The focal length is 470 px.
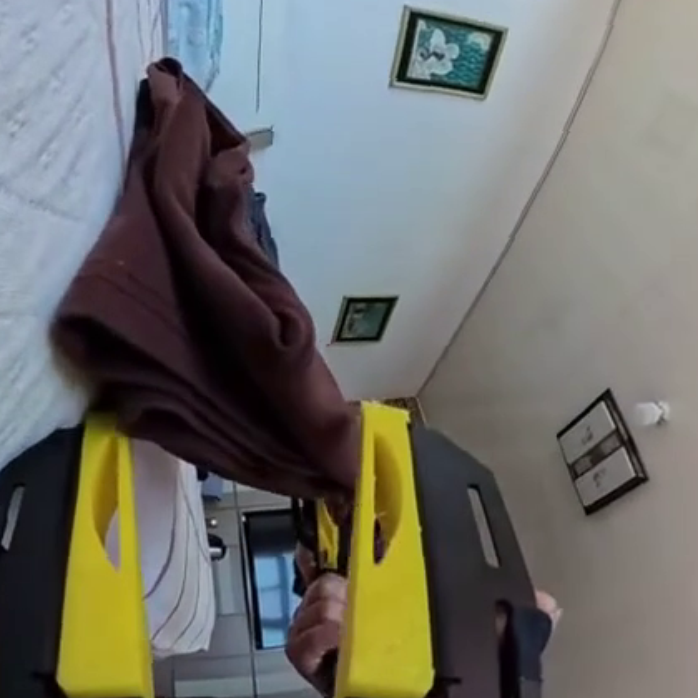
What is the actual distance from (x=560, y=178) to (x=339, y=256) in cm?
176.7

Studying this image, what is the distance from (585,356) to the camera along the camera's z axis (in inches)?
124.90

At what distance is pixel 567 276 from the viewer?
3.304m

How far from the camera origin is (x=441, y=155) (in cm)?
306.2

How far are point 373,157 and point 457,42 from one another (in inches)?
35.51

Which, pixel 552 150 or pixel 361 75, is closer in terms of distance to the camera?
pixel 361 75

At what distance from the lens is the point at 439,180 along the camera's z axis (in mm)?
3228

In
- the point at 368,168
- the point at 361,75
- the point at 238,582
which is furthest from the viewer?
the point at 238,582

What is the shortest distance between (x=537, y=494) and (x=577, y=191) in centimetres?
226.0

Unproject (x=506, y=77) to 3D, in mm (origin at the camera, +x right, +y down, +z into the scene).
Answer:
(1064, -1696, 2686)

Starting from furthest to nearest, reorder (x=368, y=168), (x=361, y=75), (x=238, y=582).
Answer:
(x=238, y=582) > (x=368, y=168) > (x=361, y=75)

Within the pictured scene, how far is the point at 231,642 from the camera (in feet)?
11.424

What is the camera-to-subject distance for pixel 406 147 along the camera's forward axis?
9.688 feet

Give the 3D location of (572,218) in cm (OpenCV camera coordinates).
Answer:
(163.3, -94.5, 320.6)

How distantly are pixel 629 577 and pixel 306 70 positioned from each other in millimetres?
3594

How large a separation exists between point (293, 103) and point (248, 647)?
4165mm

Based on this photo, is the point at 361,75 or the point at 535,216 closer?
the point at 361,75

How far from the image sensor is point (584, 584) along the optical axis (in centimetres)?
297.9

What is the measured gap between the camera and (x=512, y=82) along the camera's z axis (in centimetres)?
272.2

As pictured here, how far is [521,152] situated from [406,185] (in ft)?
2.936

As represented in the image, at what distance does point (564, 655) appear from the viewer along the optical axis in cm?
299.0

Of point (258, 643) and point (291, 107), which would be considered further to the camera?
point (258, 643)

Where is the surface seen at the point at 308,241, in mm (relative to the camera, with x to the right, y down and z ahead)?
(-271, -769, 3332)
